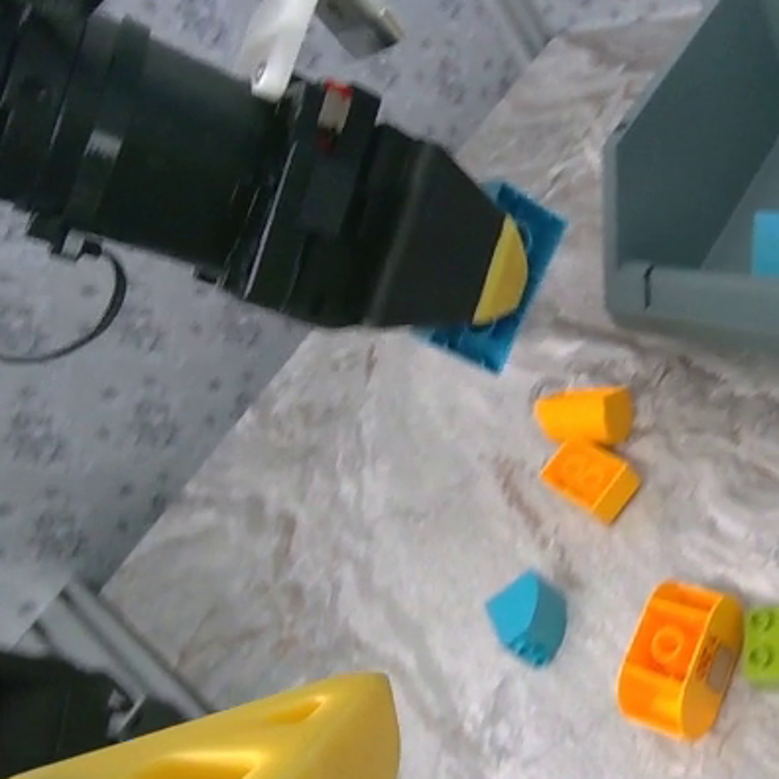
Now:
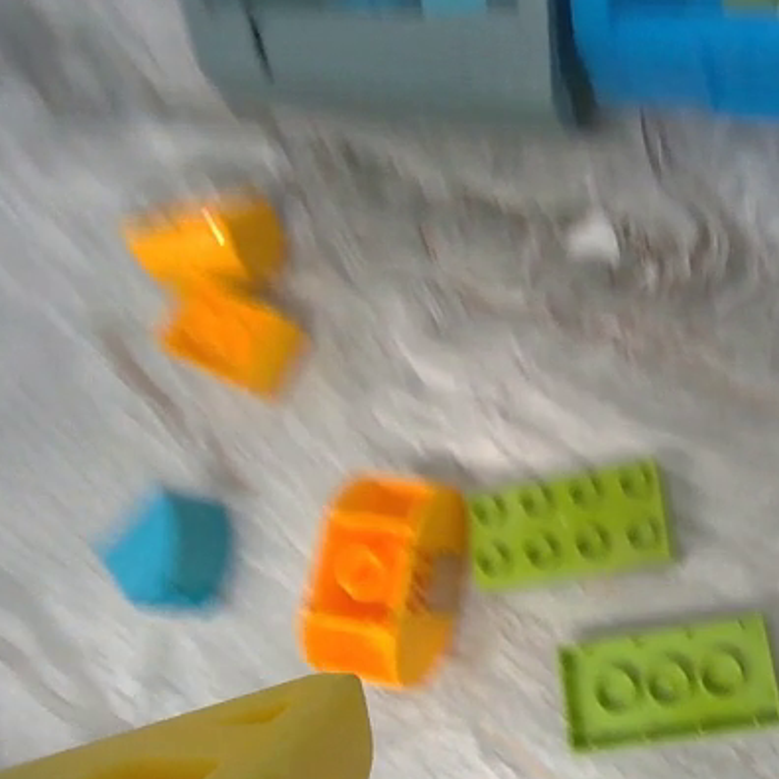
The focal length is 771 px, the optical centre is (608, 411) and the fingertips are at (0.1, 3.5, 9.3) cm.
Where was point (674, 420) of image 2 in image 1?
out of view
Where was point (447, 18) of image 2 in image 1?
[774, 281]
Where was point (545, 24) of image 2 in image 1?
out of view
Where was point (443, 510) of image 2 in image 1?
[728, 612]
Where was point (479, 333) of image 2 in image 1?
[766, 499]
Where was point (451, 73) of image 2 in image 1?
[774, 319]
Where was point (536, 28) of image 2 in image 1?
out of view
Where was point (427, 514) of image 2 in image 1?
[717, 612]
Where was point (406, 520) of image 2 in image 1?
[702, 610]
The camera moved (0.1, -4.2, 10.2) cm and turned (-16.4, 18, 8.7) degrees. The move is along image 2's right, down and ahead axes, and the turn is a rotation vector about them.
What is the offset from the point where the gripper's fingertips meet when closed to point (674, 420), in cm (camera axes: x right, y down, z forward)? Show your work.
Match in image 1: out of view, so can't triangulate
Depth by eye: about 26.0 cm
Right of the camera = (x - centre x) * depth / focal length = (674 - 608) * 26.0 / 771 = 2.2 cm
Down from the camera = (y - centre y) * depth / focal length = (420 - 411) * 26.0 / 771 = 0.3 cm
Offset = (right, down, depth) - fingertips = (2.2, 0.3, 26.0) - (0.1, 3.5, 9.3) = (2.1, -3.2, 16.7) cm
Is that point where the fingertips would close? no
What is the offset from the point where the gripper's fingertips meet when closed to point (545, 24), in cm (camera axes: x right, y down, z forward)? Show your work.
Match in image 1: out of view, so can't triangulate
Depth by eye: about 23.9 cm
Right of the camera = (x - centre x) * depth / focal length = (545 - 608) * 23.9 / 771 = -2.0 cm
Down from the camera = (y - centre y) * depth / focal length = (24 - 411) * 23.9 / 771 = -12.0 cm
Offset = (right, down, depth) - fingertips = (-2.0, -12.0, 23.9) - (0.1, 3.5, 9.3) = (-2.1, -15.5, 14.6) cm
Is that point where the fingertips would close? no
